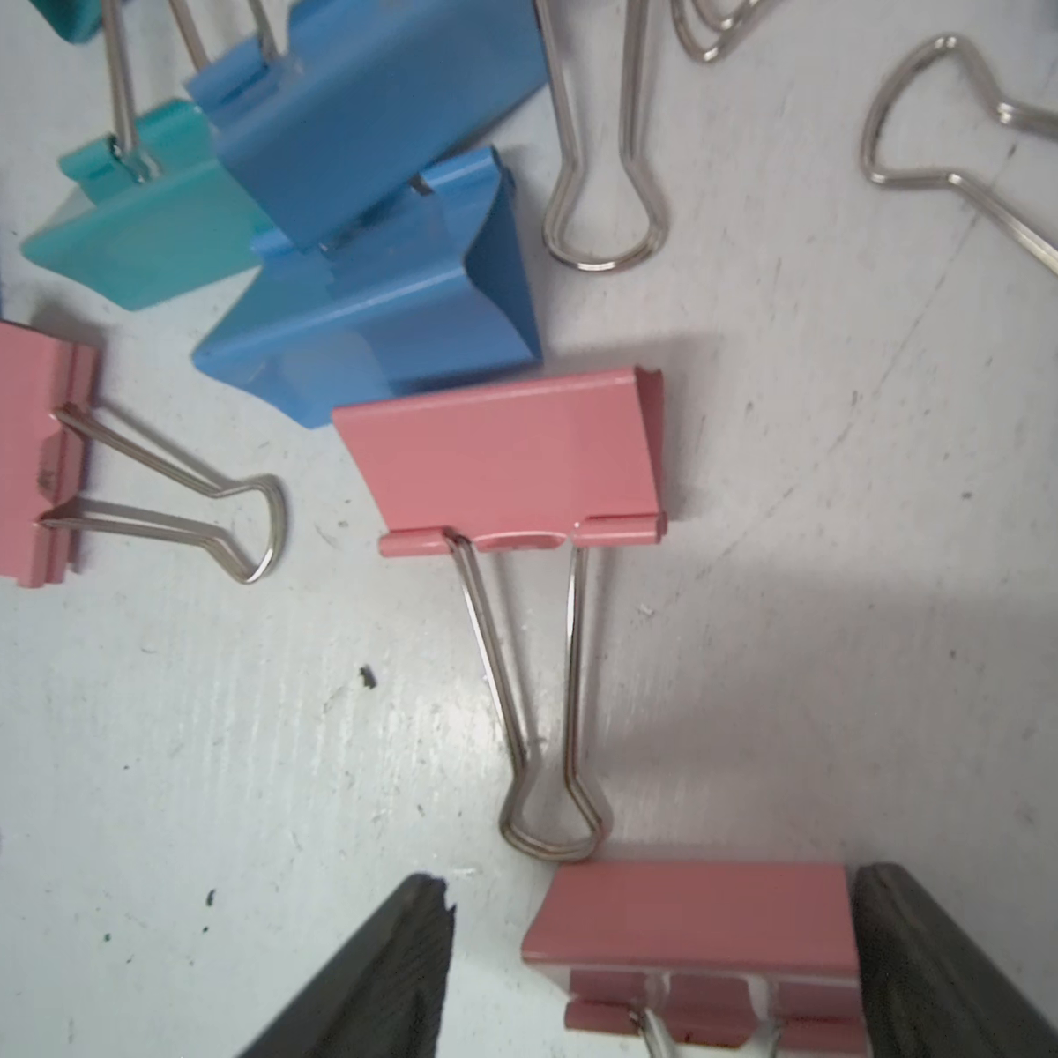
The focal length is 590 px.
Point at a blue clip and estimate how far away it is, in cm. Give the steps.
Location: (396, 314)
Opposite edges: (198, 345), (520, 253)
Size in the image = √((520 − 198)² + (345 − 253)²) = 335 px
Real size ≈ 5.1 cm
Distance from the camera = focal length × real size / size in the image = 590 × 5.1 / 335 = 9.0 cm
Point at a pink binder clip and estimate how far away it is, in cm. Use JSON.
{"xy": [2, 428], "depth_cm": 11.5}
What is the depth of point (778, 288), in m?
0.086
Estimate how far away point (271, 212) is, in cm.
8.7
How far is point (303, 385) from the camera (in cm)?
9.6
